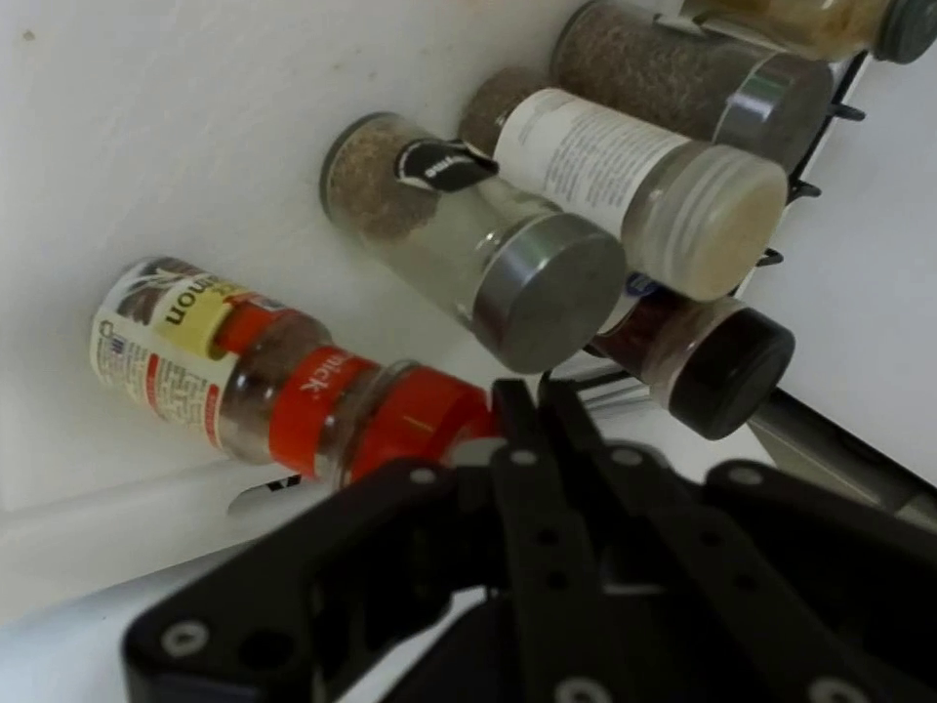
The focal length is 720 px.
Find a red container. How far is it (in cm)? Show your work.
Pixel: (272, 374)
Edges: (257, 464), (318, 321)
Size in the image = sqrt((318 - 257)^2 + (464 - 321)^2) = 155 px
Physical size: about 4.2 cm
Depth = focal length * physical size / size in the image = 720 * 4.2 / 155 = 19.5 cm
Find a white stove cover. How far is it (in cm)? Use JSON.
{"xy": [159, 146], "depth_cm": 19.9}
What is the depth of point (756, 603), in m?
0.084
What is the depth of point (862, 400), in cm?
61.8
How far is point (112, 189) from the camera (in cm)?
19.8
